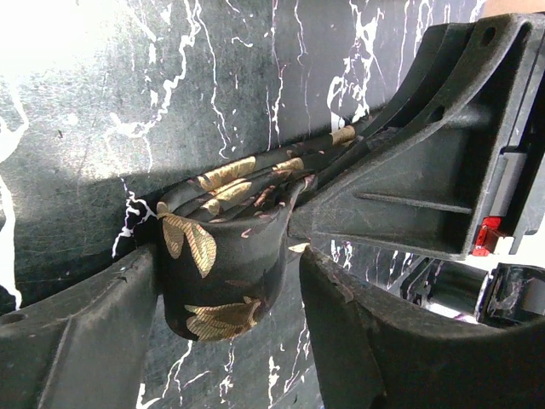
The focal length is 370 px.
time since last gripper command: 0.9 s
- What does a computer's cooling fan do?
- It moves air past hot parts such as the processor so they don't overheat.
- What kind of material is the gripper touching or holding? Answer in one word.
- Fabric
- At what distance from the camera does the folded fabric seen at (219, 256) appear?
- Looks like 122 mm.
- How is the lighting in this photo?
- The light is uneven, with a bright glare at the upper left and darker areas around the gripper.
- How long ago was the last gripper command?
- 0.9 s ago
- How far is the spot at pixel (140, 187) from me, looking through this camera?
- Maybe 135 mm.
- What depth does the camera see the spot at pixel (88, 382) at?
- Roughly 70 mm from the viewpoint.
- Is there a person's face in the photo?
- No, there isn't.
